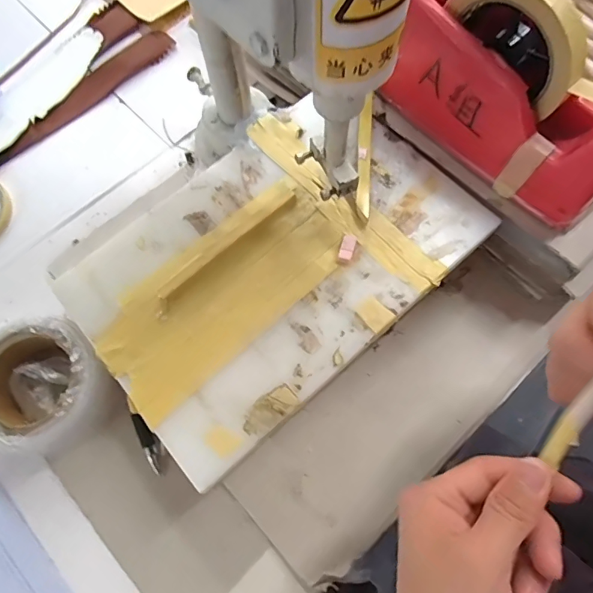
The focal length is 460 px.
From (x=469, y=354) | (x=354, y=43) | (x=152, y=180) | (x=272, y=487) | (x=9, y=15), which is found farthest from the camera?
(x=9, y=15)

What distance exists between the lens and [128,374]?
0.332 m

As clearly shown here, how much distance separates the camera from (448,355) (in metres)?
0.394

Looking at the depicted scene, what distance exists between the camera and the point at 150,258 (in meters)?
0.362

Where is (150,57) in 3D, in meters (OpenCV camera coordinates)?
(-0.158, -0.260, 0.498)

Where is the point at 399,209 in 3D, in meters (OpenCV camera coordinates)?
(0.082, -0.070, 0.371)

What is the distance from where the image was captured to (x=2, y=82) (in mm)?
505

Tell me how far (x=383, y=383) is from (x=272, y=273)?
130 millimetres

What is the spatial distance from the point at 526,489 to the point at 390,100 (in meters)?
0.316

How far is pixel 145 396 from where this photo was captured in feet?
1.075

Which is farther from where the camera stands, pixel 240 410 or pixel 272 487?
pixel 272 487

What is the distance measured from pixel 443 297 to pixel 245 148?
8.50 inches

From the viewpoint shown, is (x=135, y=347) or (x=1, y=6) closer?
(x=135, y=347)

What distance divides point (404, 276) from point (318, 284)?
0.065 m

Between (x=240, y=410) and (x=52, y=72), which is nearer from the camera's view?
(x=240, y=410)

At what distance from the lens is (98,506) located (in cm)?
35.9

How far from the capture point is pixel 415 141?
0.390 meters

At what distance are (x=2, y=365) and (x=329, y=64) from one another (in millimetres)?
325

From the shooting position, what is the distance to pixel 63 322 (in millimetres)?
361

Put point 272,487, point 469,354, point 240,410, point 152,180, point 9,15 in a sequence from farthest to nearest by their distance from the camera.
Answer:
point 9,15
point 152,180
point 469,354
point 272,487
point 240,410

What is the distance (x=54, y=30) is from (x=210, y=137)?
279 mm

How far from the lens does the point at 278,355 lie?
1.094ft

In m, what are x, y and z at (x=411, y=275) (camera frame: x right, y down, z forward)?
(0.087, -0.016, 0.351)
